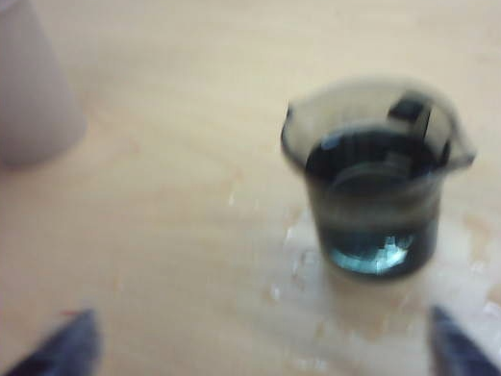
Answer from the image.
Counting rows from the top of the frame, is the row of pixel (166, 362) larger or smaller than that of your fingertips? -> larger
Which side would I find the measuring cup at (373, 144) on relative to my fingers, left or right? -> right
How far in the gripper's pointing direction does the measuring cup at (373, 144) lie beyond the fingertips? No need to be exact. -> 3 in
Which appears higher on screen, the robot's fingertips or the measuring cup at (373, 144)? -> the measuring cup at (373, 144)
